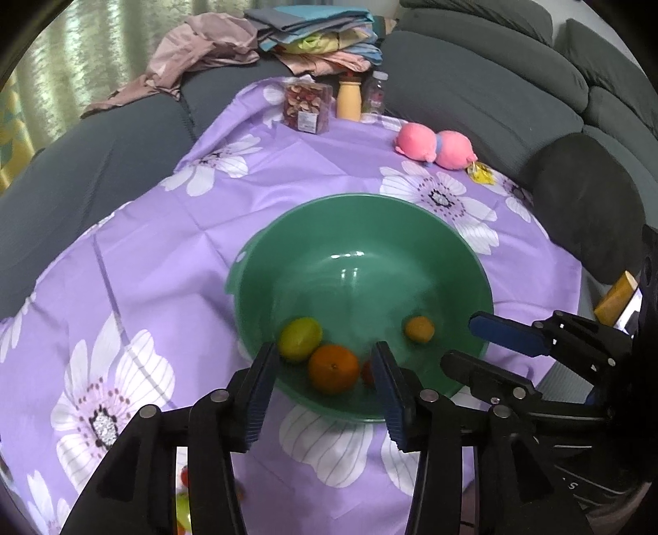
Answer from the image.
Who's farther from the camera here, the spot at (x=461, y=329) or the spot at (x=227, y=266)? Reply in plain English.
That's the spot at (x=227, y=266).
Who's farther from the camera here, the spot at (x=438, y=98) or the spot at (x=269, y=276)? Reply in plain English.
That's the spot at (x=438, y=98).
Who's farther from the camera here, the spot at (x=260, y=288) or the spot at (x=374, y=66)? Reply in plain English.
That's the spot at (x=374, y=66).
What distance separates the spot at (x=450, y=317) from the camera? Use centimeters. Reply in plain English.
The depth is 22.4 cm.
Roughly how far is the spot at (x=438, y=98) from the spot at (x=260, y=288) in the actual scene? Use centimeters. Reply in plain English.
Estimated: 64.2 cm.
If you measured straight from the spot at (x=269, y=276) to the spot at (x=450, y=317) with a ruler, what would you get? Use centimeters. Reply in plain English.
It comes to 17.5 cm.
